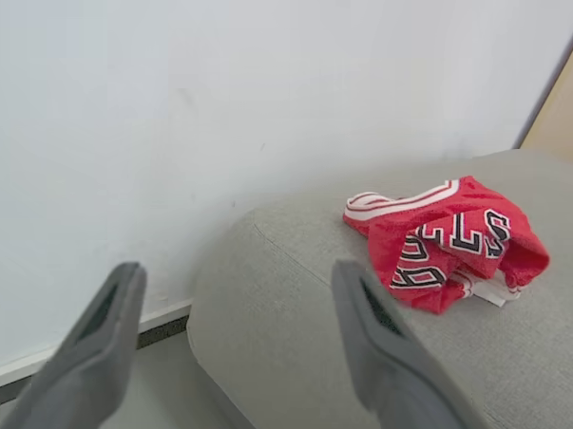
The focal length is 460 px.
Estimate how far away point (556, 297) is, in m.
0.49
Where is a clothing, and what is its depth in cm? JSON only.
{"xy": [454, 242], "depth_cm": 41.4}
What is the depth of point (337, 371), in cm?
47.1
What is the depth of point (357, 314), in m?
0.09
